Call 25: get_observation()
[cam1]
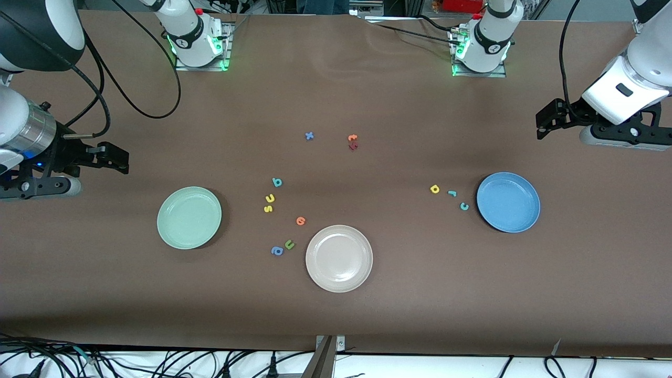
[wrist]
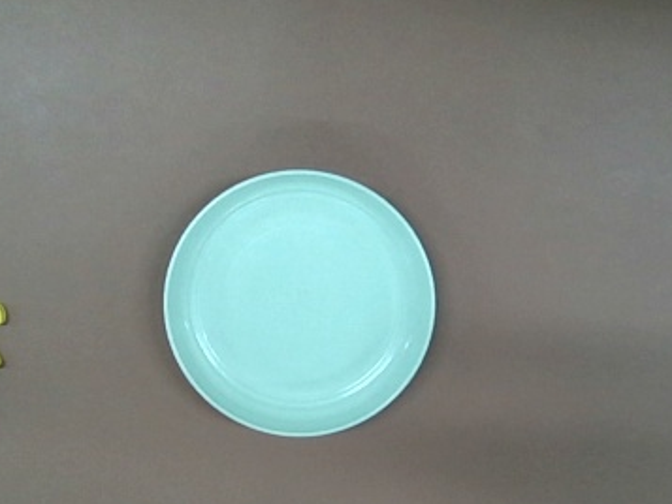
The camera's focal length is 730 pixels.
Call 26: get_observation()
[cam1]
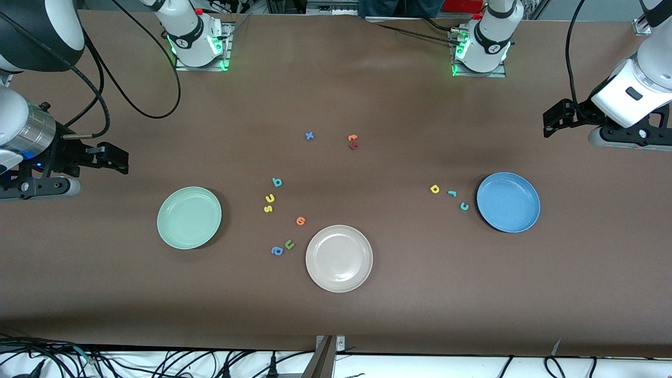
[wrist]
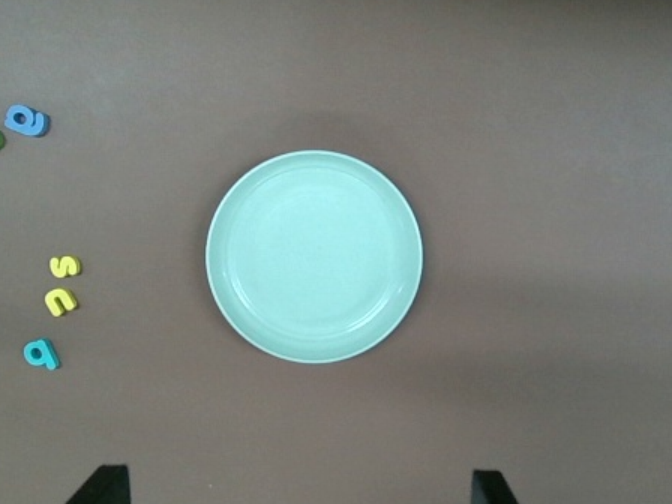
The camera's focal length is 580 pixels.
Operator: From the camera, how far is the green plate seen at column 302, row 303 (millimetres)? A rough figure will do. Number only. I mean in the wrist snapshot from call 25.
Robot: 553
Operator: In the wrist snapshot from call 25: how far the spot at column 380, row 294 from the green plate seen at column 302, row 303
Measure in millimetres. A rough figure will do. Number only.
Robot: 60
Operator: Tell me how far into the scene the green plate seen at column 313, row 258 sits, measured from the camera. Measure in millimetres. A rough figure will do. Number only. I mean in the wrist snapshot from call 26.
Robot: 555
